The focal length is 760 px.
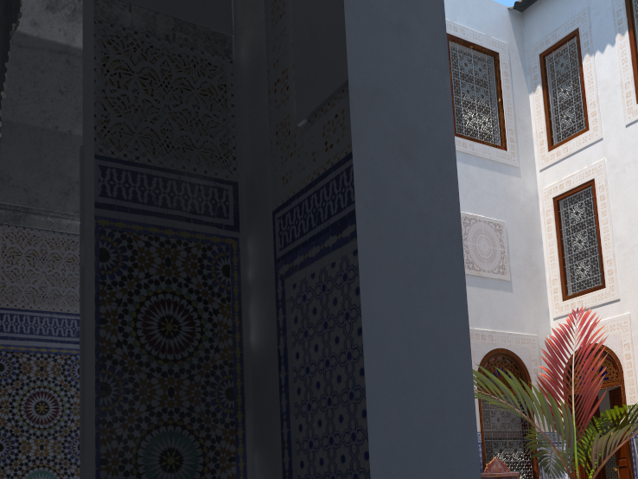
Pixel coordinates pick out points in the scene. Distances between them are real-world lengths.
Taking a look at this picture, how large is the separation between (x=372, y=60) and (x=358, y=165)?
13 cm

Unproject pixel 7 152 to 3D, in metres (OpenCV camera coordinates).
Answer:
(-0.91, -0.24, 2.36)

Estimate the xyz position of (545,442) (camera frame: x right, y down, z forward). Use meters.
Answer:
(1.79, 1.58, 5.74)

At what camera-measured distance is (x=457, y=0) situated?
7.34 meters

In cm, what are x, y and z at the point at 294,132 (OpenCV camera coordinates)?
(-4, -17, 131)

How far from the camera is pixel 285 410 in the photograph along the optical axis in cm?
121

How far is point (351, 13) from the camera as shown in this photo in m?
0.91

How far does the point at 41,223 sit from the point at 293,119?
132 centimetres

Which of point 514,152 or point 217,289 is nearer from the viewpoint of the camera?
point 217,289

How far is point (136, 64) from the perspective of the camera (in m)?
1.46

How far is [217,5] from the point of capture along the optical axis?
1.59m

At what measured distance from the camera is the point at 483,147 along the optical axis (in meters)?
6.95

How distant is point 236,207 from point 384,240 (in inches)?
26.6

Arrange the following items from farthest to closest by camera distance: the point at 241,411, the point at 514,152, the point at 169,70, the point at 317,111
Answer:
the point at 514,152 → the point at 169,70 → the point at 241,411 → the point at 317,111

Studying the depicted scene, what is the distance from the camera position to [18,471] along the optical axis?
6.88ft

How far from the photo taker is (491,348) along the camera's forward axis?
20.6ft

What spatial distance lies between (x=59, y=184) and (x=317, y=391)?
5.06 ft

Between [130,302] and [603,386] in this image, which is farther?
[603,386]

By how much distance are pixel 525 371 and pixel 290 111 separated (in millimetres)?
5573

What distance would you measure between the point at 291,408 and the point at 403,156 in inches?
19.5

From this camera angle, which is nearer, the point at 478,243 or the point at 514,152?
the point at 478,243

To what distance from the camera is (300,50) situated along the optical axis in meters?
1.31

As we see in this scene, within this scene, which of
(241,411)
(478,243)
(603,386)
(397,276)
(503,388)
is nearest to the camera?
(397,276)
